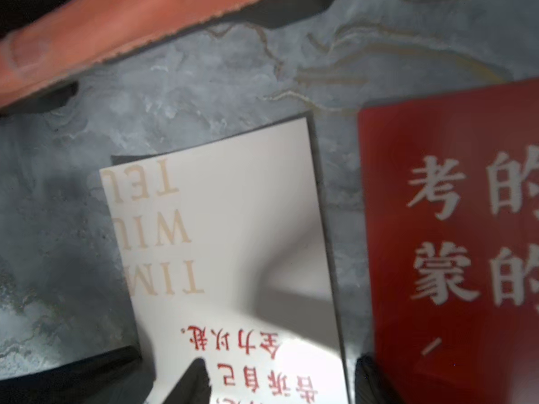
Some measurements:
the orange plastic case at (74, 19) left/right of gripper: left
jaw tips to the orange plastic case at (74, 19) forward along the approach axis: 2.3 cm
